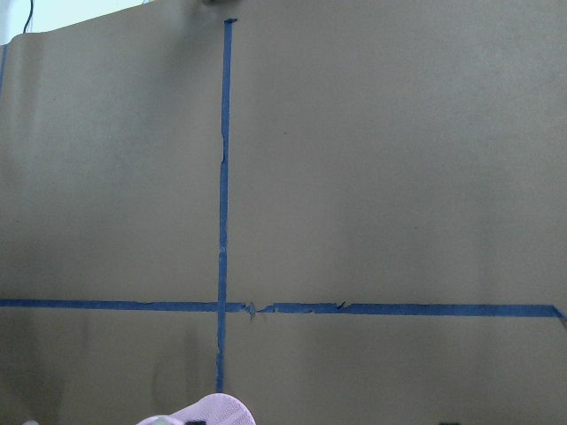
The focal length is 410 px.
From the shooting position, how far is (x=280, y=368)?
403 mm

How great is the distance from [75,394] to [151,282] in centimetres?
16.2

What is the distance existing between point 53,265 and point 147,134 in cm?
21.0

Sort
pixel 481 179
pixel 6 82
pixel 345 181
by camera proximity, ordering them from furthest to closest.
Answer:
pixel 6 82 > pixel 345 181 > pixel 481 179

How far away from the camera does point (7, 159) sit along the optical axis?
0.596 meters

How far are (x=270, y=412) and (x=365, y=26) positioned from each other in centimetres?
40.8

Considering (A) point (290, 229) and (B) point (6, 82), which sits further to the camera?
(B) point (6, 82)

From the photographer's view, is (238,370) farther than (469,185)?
Yes

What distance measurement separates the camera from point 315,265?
16.11 inches

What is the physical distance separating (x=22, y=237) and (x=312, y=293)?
16.35 inches

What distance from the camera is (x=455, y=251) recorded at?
1.204 ft

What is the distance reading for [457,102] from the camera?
0.391 meters

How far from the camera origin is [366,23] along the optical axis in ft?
1.436

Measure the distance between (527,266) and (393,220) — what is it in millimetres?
117

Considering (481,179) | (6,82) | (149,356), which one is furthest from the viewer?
(6,82)

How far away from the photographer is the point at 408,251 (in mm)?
381

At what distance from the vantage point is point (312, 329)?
399 millimetres

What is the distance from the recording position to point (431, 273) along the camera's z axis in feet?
1.218

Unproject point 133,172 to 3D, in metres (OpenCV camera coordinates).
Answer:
(-0.188, -0.049, 0.511)

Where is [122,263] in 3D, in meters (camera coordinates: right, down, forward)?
(-0.194, 0.063, 0.491)

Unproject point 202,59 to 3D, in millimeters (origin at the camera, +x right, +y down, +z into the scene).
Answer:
(-101, -187, 505)

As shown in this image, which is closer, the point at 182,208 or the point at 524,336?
the point at 524,336

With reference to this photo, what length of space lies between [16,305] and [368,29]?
0.555 m
